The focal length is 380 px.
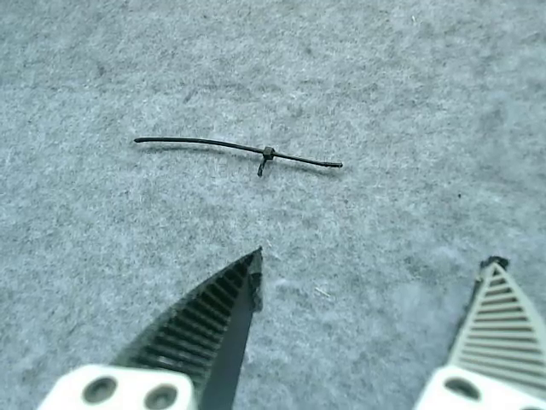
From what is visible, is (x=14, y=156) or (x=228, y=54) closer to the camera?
(x=228, y=54)

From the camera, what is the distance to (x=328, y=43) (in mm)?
192

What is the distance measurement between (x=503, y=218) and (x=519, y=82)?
5.9 centimetres

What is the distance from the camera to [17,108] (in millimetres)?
249

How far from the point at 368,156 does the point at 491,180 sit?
0.05 meters

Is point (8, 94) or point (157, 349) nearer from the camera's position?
point (157, 349)

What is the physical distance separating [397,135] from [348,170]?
25mm

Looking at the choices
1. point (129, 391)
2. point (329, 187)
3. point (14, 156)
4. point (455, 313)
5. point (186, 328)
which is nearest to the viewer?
point (129, 391)

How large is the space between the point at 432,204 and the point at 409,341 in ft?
0.17

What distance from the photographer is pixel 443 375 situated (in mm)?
72

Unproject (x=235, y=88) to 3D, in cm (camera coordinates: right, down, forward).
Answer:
(-1.9, -6.0, 20.0)

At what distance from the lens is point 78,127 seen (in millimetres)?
226

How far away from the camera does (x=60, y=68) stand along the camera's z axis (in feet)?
0.81

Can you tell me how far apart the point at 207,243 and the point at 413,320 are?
0.301ft

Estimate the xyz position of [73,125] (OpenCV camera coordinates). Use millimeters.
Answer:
(-117, -47, 228)

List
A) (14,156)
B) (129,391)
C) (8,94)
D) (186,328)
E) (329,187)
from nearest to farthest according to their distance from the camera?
(129,391), (186,328), (329,187), (14,156), (8,94)

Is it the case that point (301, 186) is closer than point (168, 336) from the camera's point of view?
No

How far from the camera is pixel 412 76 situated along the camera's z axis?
0.17 meters

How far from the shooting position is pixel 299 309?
155 millimetres

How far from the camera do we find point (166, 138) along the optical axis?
0.651 ft

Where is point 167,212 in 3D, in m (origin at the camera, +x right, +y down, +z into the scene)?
(-0.051, 0.004, 0.188)

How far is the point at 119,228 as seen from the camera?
7.64 inches

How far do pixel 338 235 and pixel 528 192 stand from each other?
7.2 centimetres
